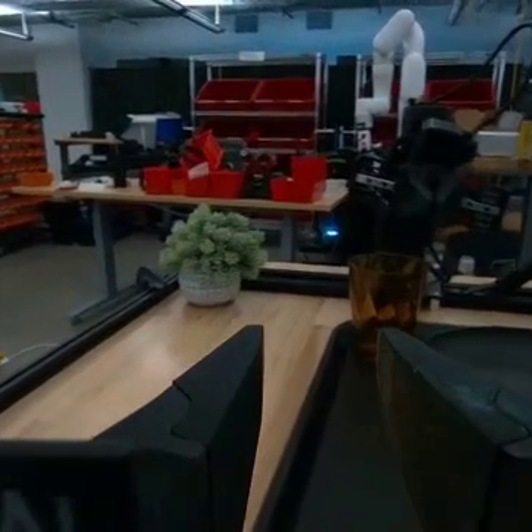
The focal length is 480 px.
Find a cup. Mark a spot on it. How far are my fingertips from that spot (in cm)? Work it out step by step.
Where the fingertips would meet: pixel (330, 354), depth ~ 11.0 cm
Cup: pixel (386, 275), depth ~ 54.4 cm
Forward = object depth - fingertip depth = 54.4 - 11.0 = 43.4 cm
Right of the fingertips ~ 10.4 cm
Down from the fingertips ~ -1.3 cm
Total distance = sqrt(forward**2 + right**2 + down**2) = sqrt(43.4**2 + 10.4**2 + (-1.3)**2) = 44.6 cm
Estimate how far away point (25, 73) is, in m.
4.980
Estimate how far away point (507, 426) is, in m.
0.063
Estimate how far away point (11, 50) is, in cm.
487.6
